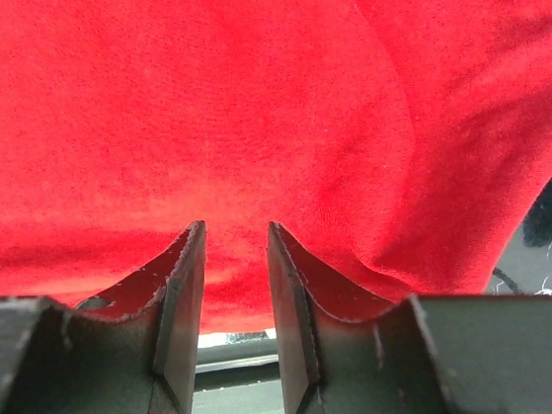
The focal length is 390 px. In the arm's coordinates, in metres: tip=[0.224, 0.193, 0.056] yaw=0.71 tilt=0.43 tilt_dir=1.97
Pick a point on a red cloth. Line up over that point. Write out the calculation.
Red cloth: at (349, 92)
Spot straight below the gripper: (223, 178)
Gap right in the image ≈ 0.056 m
Gap up in the image ≈ 0.041 m
Image right, in the arm's axes = (cos(yaw), sin(yaw)) = (cos(0.71), sin(0.71)) = (0.758, 0.652)
Image up, in the arm's axes = (-sin(yaw), cos(yaw)) = (-0.652, 0.758)
Move = gap right * image right + gap up * image up = 0.056 * (0.758, 0.652) + 0.041 * (-0.652, 0.758) = (0.016, 0.068) m
Target = tip + move = (0.224, 0.193) + (0.016, 0.068) = (0.240, 0.261) m
Length of the move = sqrt(0.016^2 + 0.068^2) = 0.070 m
Lined up before moving (within 0.02 m)? 0.070 >= 0.02, so no
